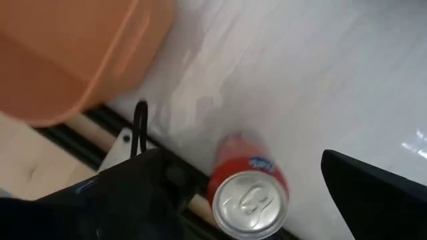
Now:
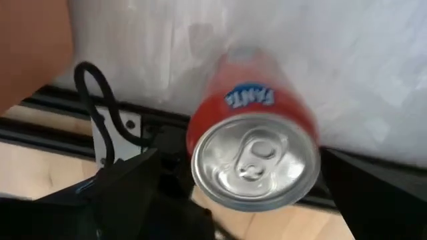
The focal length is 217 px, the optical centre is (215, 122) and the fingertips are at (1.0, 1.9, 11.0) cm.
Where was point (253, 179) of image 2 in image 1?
[247, 213]
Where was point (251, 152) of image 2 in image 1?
[253, 195]
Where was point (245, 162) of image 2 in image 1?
[247, 200]
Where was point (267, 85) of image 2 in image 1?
[270, 161]
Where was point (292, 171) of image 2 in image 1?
[270, 217]
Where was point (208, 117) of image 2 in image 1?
[236, 167]
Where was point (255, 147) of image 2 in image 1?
[256, 193]
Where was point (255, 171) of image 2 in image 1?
[251, 208]
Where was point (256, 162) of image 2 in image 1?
[254, 202]
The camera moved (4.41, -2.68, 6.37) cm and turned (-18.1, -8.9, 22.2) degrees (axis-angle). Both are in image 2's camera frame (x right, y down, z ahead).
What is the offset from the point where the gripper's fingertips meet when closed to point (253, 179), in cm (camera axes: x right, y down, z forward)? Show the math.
In image 1: (247, 213)
Lens distortion: small
Without the rotation = (247, 213) rotated by (18.1, 8.9, -22.2) degrees = (297, 119)
Parallax in y = 119 - 179 = -60 px
Pixels from centre = 119 - 122 = -3 px
Depth = (focal length · move down - pixels from centre · move ahead) / parallax = (217 · (-2.68) - (-3) · 6.37) / (-60) = (-581.56 - (-19.11)) / (-60) = -562.45 / (-60) = 9.4 cm
Right of the camera = (x - centre x) · depth / focal length = (253 - 215) · 9.4 / 217 = 1.6 cm
Down from the camera = (y - centre y) · depth / focal length = (179 - 122) · 9.4 / 217 = 2.5 cm
From the fingertips = (right, down, depth) - fingertips = (1.6, 2.5, 9.4) - (1.0, 1.9, 11.0) = (0.6, 0.6, -1.6) cm
Between the fingers? yes
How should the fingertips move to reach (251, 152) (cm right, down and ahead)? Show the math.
In image 1: (253, 195)
Lens distortion: small
Without the rotation = (253, 195) rotated by (18.1, 8.9, -22.2) degrees = (298, 101)
Parallax in y = 101 - 152 = -51 px
Pixels from centre = 101 - 122 = -21 px
Depth = (focal length · move down - pixels from centre · move ahead) / parallax = (217 · (-2.68) - (-21) · 6.37) / (-51) = (-581.56 - (-133.77)) / (-51) = -447.79 / (-51) = 8.8 cm
Right of the camera = (x - centre x) · depth / focal length = (251 - 215) · 8.8 / 217 = 1.5 cm
Down from the camera = (y - centre y) · depth / focal length = (152 - 122) · 8.8 / 217 = 1.2 cm
From the fingertips = (right, down, depth) - fingertips = (1.5, 1.2, 8.8) - (1.0, 1.9, 11.0) = (0.5, -0.7, -2.2) cm
Between the fingers? maybe
